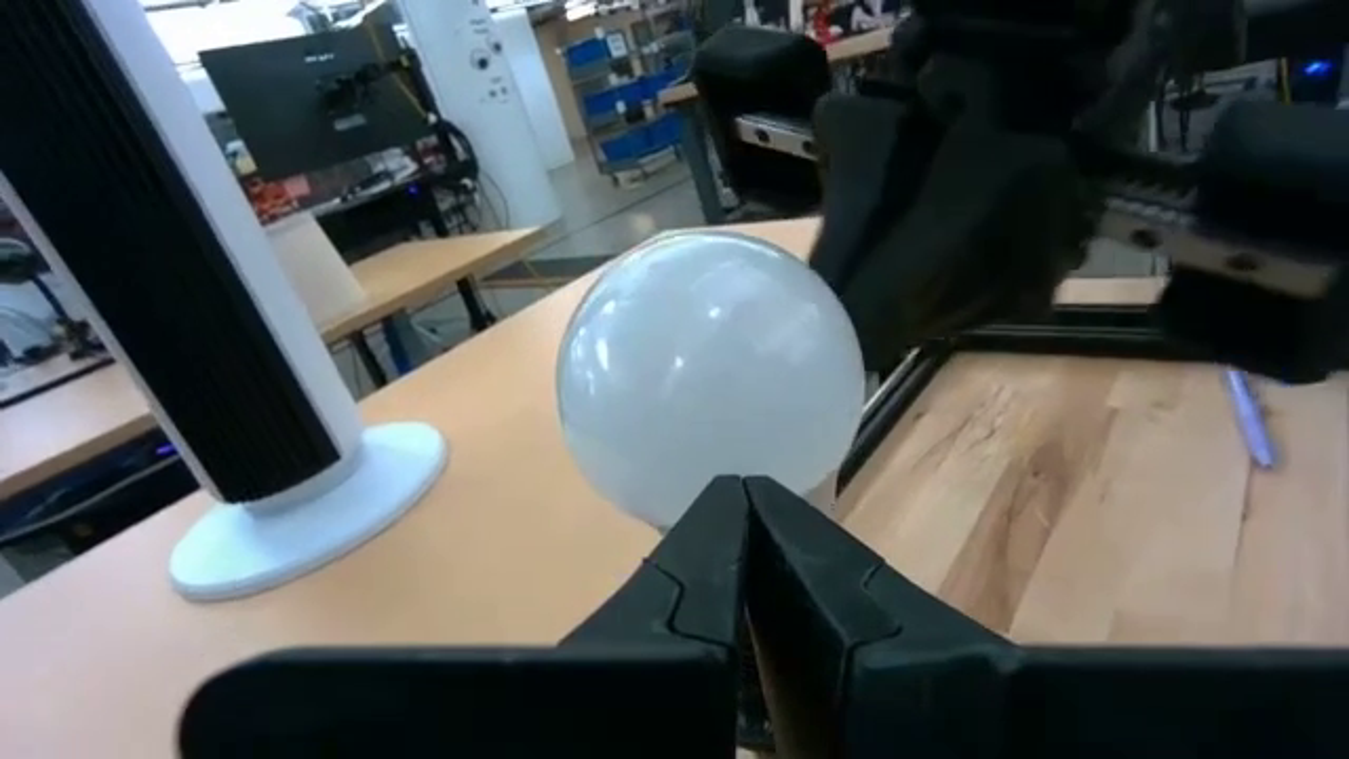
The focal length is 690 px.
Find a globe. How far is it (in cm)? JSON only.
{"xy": [707, 370], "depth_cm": 11.8}
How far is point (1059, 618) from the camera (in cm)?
37.9
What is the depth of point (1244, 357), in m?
0.17
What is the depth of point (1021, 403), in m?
0.57
